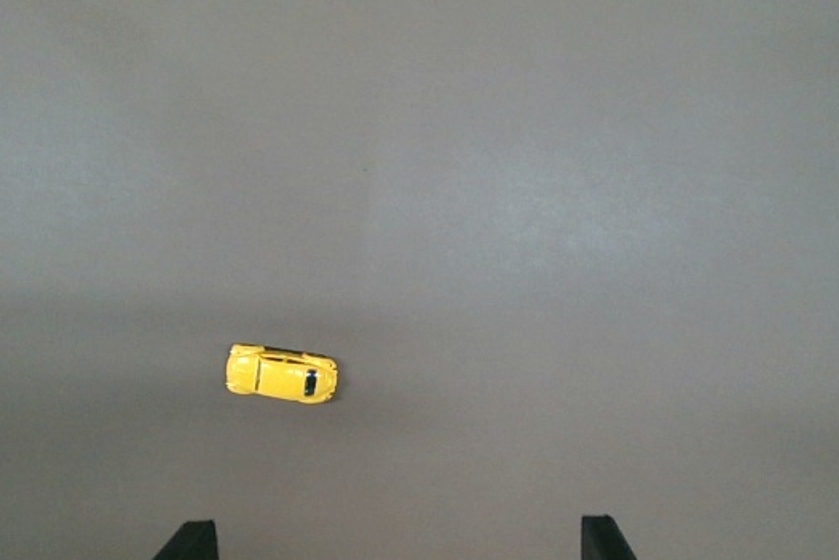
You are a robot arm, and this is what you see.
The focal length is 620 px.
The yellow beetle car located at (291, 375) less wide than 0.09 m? yes
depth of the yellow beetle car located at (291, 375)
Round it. 0.57 m
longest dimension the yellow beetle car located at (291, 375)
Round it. 0.10 m
